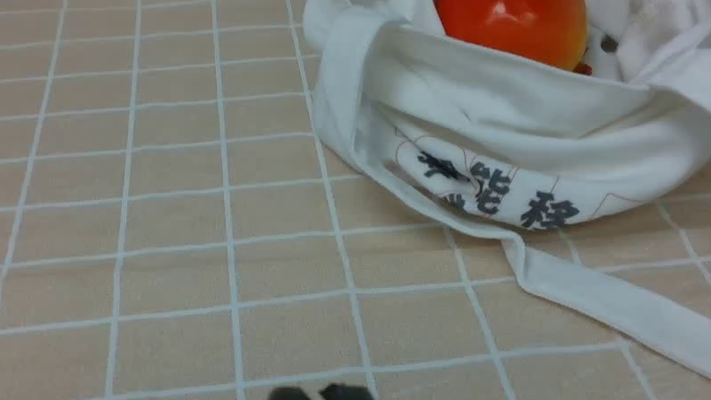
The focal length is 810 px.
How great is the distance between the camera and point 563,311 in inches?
12.67

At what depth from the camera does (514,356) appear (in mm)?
304

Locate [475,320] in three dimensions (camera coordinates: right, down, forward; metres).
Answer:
(0.047, 0.047, 0.317)

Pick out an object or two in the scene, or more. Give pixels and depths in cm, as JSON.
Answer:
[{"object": "bag", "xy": [514, 127], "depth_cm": 32.7}]

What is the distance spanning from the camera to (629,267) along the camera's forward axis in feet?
1.121

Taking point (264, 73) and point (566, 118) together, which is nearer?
point (566, 118)

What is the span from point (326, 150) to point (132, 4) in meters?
0.209

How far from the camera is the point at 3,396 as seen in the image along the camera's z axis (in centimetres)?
28.4

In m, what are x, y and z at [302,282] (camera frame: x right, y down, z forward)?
(-0.022, 0.034, 0.331)

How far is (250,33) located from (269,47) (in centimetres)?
2.2

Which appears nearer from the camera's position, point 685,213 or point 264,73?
point 685,213

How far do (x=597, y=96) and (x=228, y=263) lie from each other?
160mm

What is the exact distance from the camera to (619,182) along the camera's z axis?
0.325 m

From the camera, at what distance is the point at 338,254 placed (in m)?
0.345

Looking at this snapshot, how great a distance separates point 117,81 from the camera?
17.92 inches

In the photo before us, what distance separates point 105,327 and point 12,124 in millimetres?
165

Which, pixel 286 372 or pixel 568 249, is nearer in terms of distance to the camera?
pixel 286 372

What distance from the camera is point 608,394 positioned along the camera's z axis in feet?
0.958
